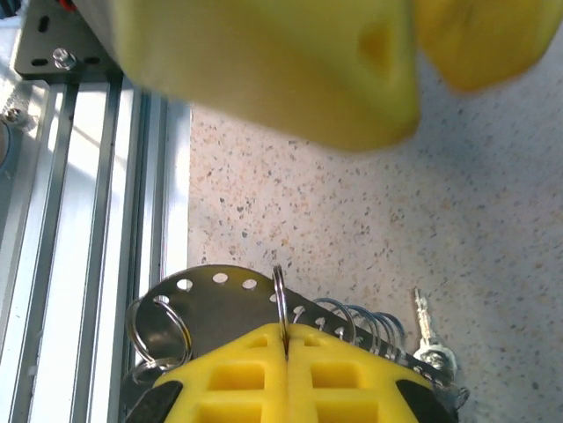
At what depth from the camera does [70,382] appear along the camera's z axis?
17.9cm

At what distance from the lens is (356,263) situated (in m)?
0.205

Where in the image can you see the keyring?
[220, 308]

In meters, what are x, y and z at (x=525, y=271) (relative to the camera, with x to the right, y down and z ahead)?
(0.147, 0.034, 0.207)

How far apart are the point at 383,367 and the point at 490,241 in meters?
0.182

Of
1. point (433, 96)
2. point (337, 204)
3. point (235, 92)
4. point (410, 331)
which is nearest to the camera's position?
point (235, 92)

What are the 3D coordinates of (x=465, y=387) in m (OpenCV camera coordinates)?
(0.098, 0.092, 0.183)

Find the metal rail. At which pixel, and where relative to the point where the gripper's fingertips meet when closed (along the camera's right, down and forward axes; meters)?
(88,220), offset (-0.120, -0.031, 0.116)

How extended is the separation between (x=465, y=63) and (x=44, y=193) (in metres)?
0.238

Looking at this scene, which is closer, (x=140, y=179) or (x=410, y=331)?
(x=410, y=331)

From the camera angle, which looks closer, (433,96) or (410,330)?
(410,330)

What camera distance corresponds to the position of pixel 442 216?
0.217m

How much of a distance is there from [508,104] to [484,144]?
0.042 metres

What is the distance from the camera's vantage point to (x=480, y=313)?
0.197 metres

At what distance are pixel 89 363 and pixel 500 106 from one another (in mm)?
314

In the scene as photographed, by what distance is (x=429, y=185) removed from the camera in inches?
8.83

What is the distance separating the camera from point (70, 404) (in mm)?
176

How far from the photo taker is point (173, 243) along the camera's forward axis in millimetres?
207

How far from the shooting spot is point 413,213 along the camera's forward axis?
0.712 feet
